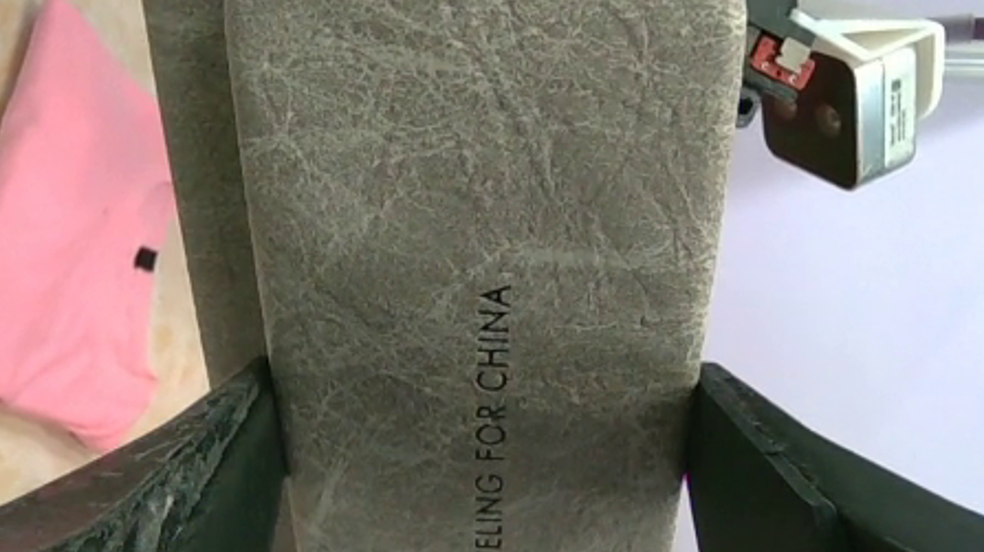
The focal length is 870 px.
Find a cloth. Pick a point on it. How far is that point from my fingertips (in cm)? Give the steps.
Where the fingertips would meet: at (497, 379), depth ~ 14.9 cm
Cloth: at (42, 333), depth ~ 49.2 cm
Ahead = object depth - fingertip depth = 49.2 - 14.9 = 34.3 cm
Right of the fingertips ~ -27.0 cm
Down from the fingertips ~ 2.1 cm
Straight-line distance = sqrt(ahead**2 + right**2 + down**2) = sqrt(34.3**2 + (-27.0)**2 + 2.1**2) = 43.7 cm
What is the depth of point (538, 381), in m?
0.13
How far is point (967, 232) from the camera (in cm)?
80.1
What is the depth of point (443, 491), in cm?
13.5
